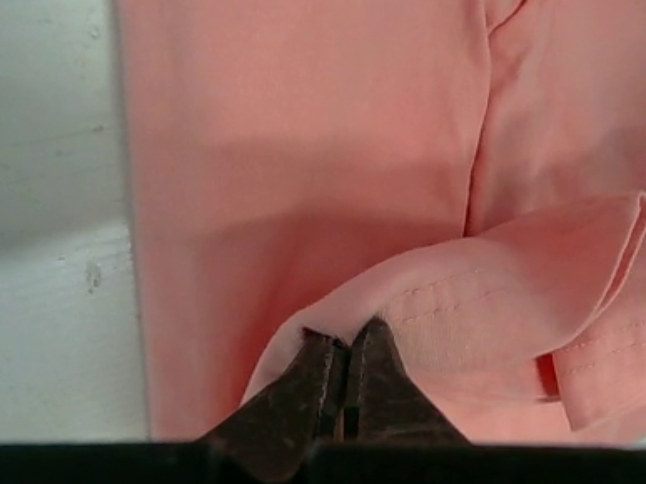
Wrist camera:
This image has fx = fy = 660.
depth of the point at <266, 431>
=> Looks like 0.084 m.
Estimate the real-world distance between the point at <174, 97> and the point at <307, 20>.
=> It comes to 0.042 m.
Which sits closer to the camera, the point at <201, 384> or the point at <558, 256>, in this frame?
=> The point at <558, 256> is in front.
